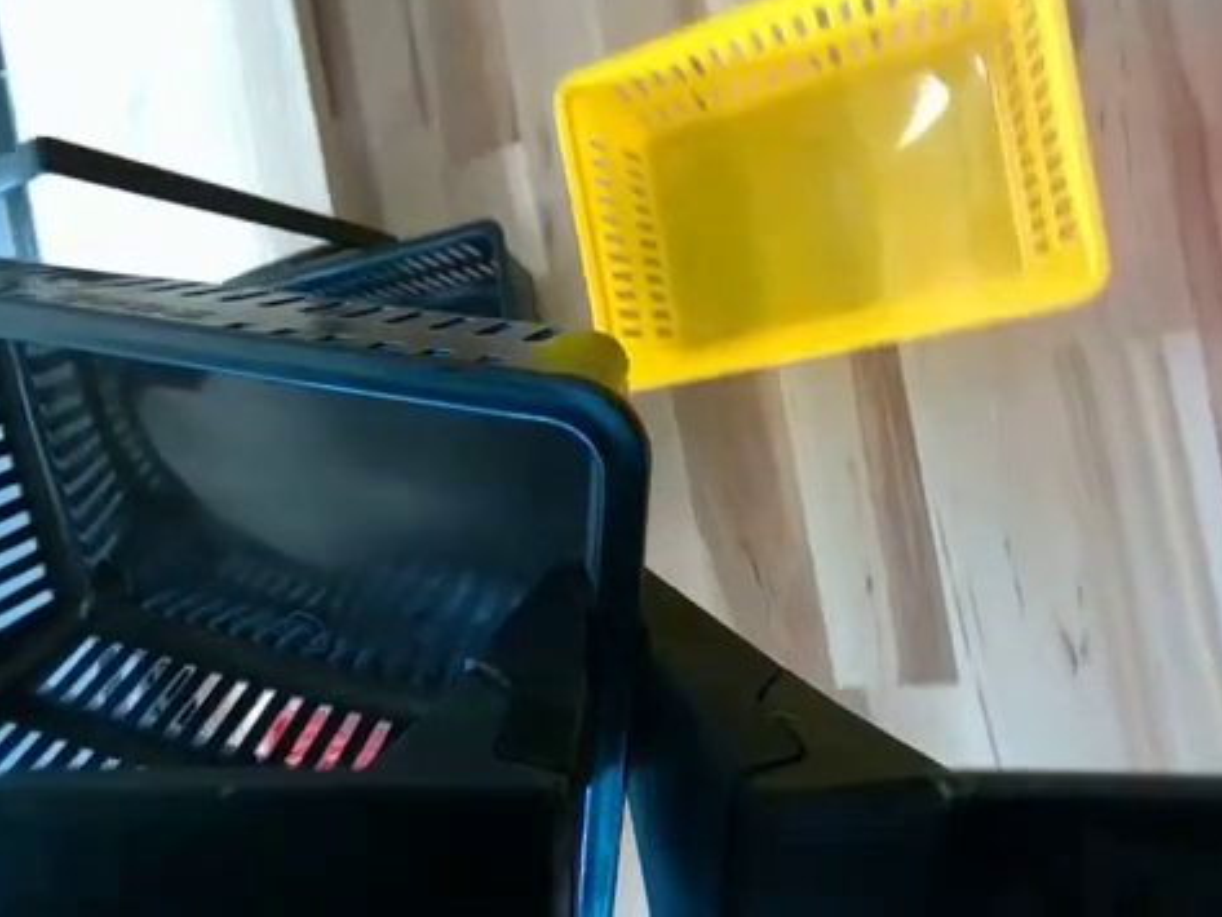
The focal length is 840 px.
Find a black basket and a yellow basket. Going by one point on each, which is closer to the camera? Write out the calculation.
Black basket: pixel (145, 517), depth ≈ 16.7 cm
Yellow basket: pixel (828, 151), depth ≈ 31.0 cm
Depths: 16.7 < 31.0
Closer: black basket
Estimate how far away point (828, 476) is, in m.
0.323
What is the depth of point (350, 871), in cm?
3.5
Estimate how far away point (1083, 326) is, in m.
0.280
